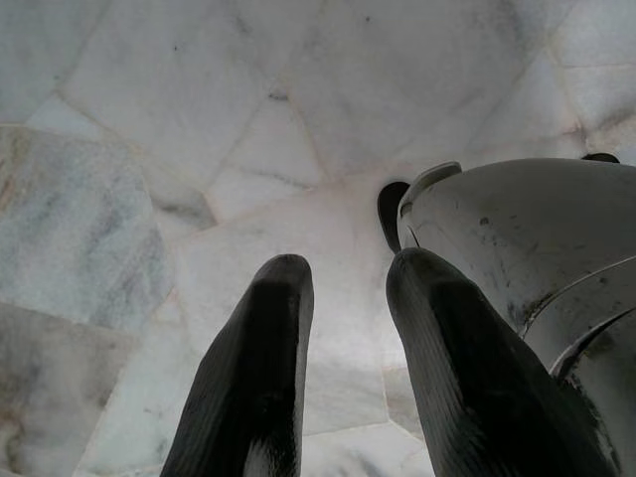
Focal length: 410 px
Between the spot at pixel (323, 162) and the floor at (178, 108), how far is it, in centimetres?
25.4 cm
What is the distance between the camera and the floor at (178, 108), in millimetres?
663 mm
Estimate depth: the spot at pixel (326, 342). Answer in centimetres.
67.4 cm
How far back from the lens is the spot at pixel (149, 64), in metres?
0.664 m
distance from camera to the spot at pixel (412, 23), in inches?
24.1 in
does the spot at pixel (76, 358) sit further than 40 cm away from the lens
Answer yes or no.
Yes
